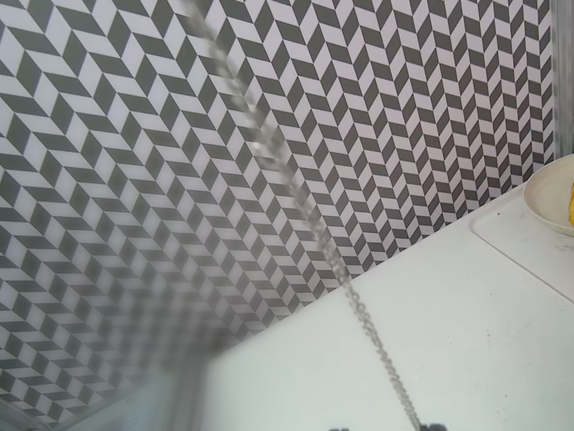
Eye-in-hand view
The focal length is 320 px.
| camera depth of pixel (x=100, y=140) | 46.2 centimetres |
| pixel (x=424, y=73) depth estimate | 45.5 centimetres |
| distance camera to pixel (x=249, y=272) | 55.4 centimetres |
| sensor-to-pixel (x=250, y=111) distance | 46.1 centimetres |
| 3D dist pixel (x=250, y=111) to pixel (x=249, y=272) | 23.7 centimetres |
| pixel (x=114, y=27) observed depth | 42.0 centimetres |
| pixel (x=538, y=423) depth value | 22.6 centimetres |
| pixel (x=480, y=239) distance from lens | 44.4 centimetres |
